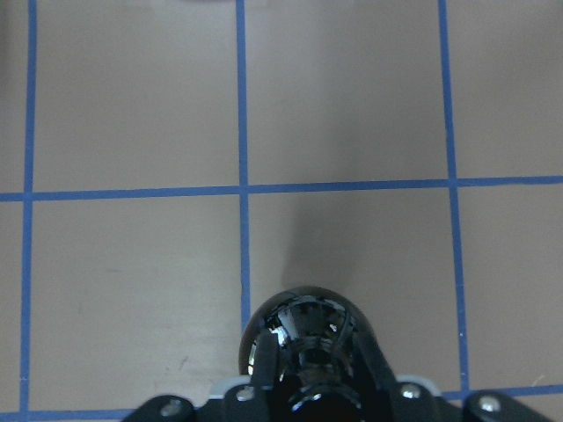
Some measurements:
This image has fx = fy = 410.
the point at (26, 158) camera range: 457 millimetres
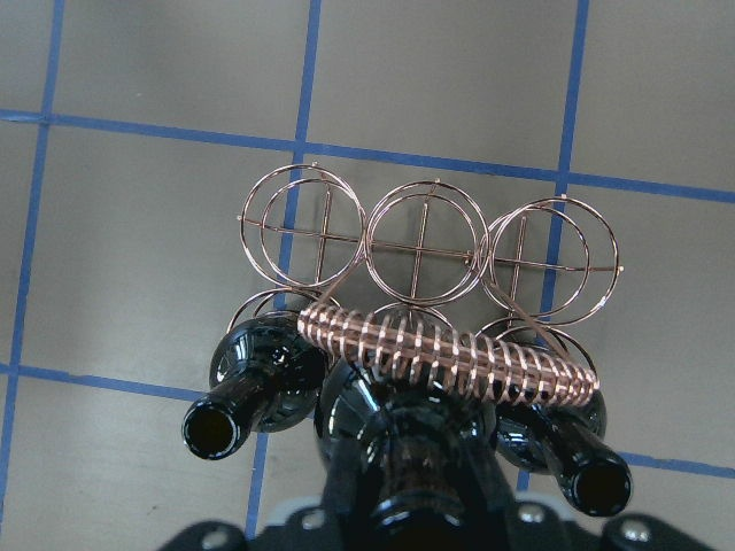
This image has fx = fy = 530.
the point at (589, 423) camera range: 310 millimetres
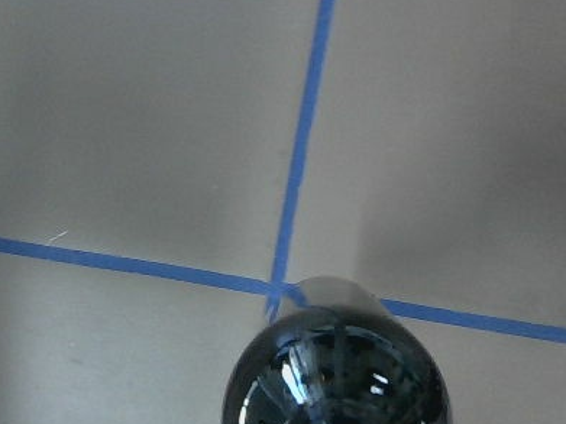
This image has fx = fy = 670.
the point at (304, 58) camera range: 453 millimetres
